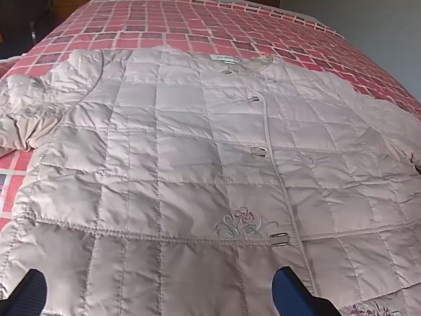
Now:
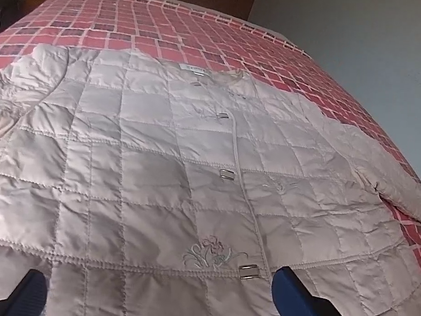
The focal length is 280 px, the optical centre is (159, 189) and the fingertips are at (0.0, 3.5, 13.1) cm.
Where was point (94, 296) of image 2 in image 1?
[132, 262]
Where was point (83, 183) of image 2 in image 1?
[123, 167]
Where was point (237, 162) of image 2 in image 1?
[268, 140]
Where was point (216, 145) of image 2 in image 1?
[248, 126]
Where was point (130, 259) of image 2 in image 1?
[166, 230]
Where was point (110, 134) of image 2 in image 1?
[146, 123]
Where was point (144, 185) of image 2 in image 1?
[179, 165]
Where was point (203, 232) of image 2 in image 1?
[234, 204]
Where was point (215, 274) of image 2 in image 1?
[246, 242]
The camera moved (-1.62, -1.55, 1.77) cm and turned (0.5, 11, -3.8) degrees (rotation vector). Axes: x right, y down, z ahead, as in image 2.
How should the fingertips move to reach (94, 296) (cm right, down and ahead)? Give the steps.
Same point in image 1: (132, 262)
Lens distortion: too large to triangulate
Depth: about 15.0 cm
Right of the camera: about -3.8 cm
Down from the camera: about 6.1 cm
From the fingertips = (right, down, depth) - fingertips = (-3.8, 6.1, 15.0) - (0.0, 3.5, 13.1) = (-3.8, 2.6, 1.9) cm
Would the fingertips close on that exact spot? no
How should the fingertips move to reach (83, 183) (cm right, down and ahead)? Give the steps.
Same point in image 1: (123, 167)
Lens distortion: small
With the camera's turn undone = (123, 167) rotated by (-0.5, -11, 3.8) degrees = (68, 164)
Parallax in y = 164 - 183 = -19 px
Pixels from centre = 164 - 189 = -25 px
Depth = (focal length * move down - pixels from centre * move ahead) / parallax = (280 * (-1.55) - (-25) * 1.77) / (-19) = (-434 - (-44.25)) / (-19) = -389.75 / (-19) = 20.5 cm
Right of the camera = (x - centre x) * depth / focal length = (83 - 159) * 20.5 / 280 = -5.6 cm
Down from the camera = (y - centre y) * depth / focal length = (183 - 189) * 20.5 / 280 = -0.4 cm
From the fingertips = (right, down, depth) - fingertips = (-5.6, -0.4, 20.5) - (0.0, 3.5, 13.1) = (-5.6, -3.9, 7.4) cm
Would the fingertips close on that exact spot? no
